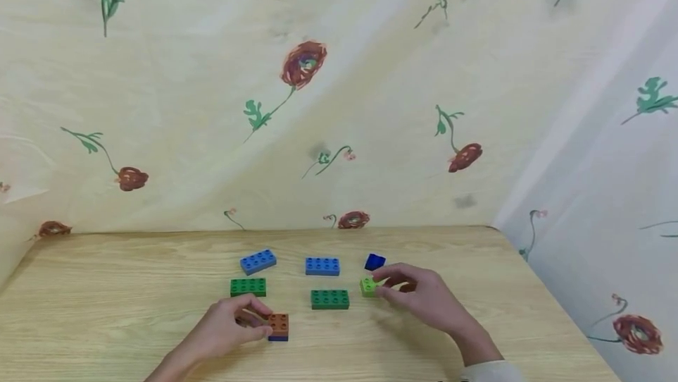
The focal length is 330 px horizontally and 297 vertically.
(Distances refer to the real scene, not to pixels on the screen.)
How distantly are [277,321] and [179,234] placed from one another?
32.8 cm

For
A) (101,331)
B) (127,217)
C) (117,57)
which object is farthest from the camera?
(127,217)

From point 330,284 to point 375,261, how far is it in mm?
103

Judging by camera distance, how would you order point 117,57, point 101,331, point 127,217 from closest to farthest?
point 117,57 → point 101,331 → point 127,217

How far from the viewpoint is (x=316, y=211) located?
0.705m

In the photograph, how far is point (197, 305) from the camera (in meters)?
0.543

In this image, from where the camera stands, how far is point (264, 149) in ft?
1.820

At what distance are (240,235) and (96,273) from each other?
0.943 feet

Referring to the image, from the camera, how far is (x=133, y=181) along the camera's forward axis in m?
0.558

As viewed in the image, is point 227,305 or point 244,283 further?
point 244,283

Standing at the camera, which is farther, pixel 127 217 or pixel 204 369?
pixel 127 217

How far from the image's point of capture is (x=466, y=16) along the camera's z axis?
0.494 meters

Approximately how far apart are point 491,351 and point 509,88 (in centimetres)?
42.0

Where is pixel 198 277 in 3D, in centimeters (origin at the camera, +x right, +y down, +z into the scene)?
(-26.3, 18.1, 58.8)

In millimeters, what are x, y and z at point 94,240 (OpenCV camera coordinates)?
(-510, 114, 625)

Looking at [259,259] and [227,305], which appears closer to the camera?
[227,305]

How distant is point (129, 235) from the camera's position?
65.0 cm

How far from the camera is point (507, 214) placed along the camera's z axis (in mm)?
762

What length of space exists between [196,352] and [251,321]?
4.99 inches

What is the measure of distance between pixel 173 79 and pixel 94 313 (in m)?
0.448

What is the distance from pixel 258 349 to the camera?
49.0cm

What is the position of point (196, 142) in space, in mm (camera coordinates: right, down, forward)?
(-231, -88, 522)

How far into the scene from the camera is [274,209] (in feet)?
2.237
